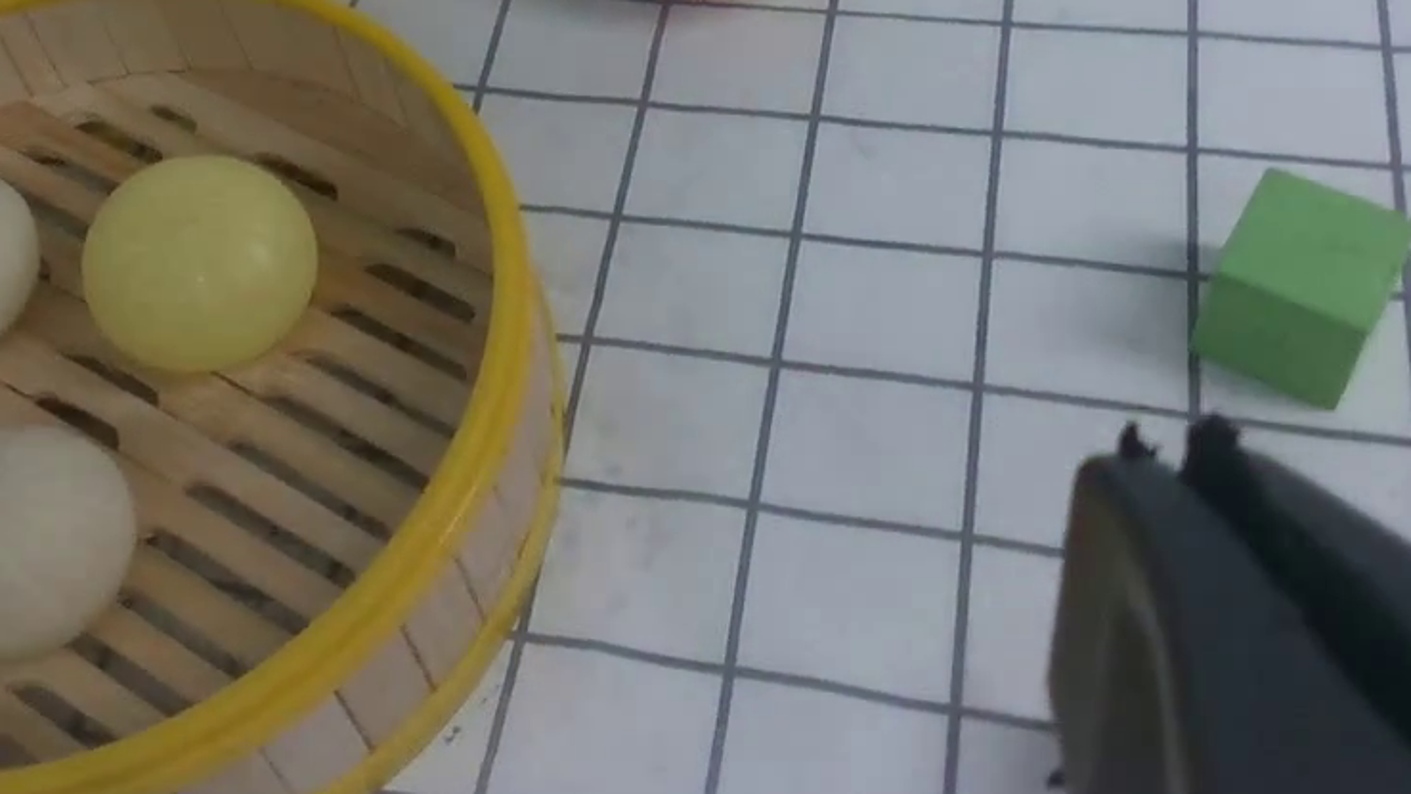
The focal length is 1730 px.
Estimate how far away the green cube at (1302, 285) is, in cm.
38.9
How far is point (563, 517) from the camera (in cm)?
41.4
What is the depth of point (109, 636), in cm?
38.4
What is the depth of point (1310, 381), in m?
0.39
